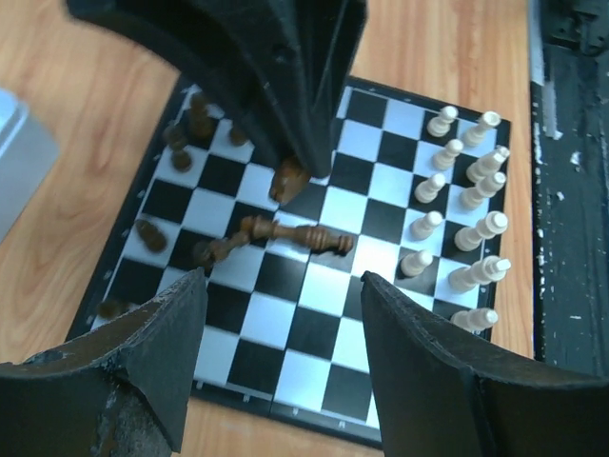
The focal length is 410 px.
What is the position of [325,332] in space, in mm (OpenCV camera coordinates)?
(14, 72, 285)

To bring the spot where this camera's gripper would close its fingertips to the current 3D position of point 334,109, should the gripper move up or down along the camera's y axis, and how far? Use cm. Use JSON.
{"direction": "up", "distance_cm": 7.3}

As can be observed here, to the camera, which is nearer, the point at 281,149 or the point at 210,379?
the point at 281,149

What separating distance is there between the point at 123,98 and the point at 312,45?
240 millimetres

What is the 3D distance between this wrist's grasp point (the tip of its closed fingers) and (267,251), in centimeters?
15.0

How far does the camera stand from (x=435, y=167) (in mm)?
338

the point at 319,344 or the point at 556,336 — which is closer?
the point at 319,344

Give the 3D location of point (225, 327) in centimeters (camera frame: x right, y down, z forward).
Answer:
(-5.4, 6.8, 27.7)

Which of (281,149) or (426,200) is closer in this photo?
(281,149)

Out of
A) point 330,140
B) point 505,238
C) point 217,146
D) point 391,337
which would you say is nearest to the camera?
point 391,337

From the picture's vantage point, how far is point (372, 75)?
0.38 meters

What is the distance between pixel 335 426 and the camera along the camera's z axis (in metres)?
0.27

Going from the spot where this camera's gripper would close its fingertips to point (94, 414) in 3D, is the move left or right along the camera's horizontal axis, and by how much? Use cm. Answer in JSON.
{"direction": "left", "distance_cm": 2.3}

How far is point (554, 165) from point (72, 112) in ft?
1.37

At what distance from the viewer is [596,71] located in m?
0.41

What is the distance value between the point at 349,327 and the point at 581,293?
0.20 m

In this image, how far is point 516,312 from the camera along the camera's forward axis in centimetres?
32.6

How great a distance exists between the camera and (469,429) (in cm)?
6.5

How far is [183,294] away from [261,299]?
0.576ft

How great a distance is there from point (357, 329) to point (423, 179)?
132mm

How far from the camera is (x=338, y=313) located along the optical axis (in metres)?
0.29

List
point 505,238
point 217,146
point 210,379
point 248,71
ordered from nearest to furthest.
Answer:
point 248,71 → point 210,379 → point 217,146 → point 505,238

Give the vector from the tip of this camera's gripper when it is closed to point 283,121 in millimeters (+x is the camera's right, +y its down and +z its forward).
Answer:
(-1, -62, 17)

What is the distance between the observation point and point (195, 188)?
1.003ft

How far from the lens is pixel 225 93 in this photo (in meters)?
0.16

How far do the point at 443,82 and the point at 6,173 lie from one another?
36.6 centimetres

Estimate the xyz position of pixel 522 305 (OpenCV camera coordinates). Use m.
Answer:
(0.171, 0.060, 0.328)
